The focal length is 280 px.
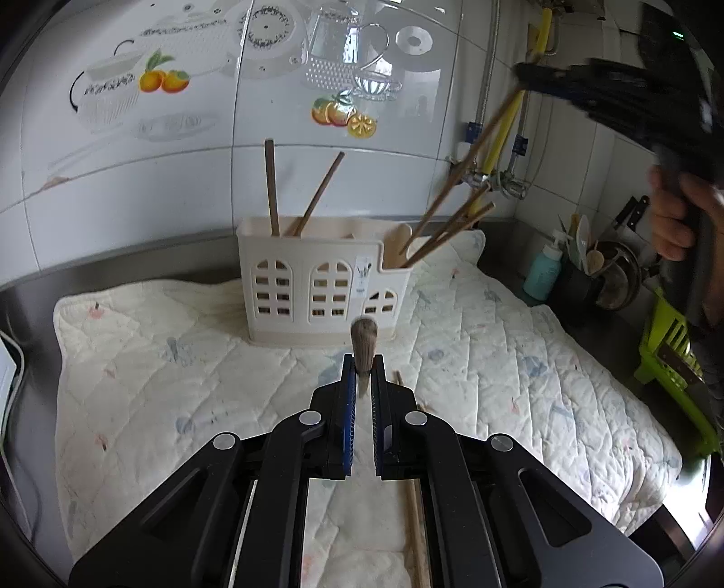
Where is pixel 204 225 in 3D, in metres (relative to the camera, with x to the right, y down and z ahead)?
(-0.208, -0.088, 0.312)

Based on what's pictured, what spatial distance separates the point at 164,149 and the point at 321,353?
1.041ft

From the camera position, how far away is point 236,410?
0.24 metres

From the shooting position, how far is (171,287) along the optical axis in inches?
11.44

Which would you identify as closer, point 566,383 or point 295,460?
point 295,460

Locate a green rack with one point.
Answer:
(658, 332)

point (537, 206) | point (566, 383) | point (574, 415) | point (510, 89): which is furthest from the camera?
point (537, 206)

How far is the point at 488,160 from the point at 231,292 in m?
0.51

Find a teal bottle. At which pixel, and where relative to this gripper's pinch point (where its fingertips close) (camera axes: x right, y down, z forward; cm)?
(545, 272), offset (38.9, -7.9, 37.9)

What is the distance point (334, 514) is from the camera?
172mm

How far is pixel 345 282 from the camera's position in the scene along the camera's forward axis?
296mm

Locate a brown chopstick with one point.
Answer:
(363, 346)

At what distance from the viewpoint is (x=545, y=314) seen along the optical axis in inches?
17.53

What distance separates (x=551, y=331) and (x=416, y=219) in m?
0.32

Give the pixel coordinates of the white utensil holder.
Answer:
[324,292]

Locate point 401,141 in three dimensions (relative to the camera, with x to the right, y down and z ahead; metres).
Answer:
(0.056, -0.235, 0.387)

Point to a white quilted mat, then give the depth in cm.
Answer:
(521, 362), 35.3 cm

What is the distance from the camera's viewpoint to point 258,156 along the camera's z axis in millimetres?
302

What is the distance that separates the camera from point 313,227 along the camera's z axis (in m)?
0.31

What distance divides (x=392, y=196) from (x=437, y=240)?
0.595 ft

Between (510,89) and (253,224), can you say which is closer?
(253,224)

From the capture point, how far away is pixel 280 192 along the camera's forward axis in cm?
34.4
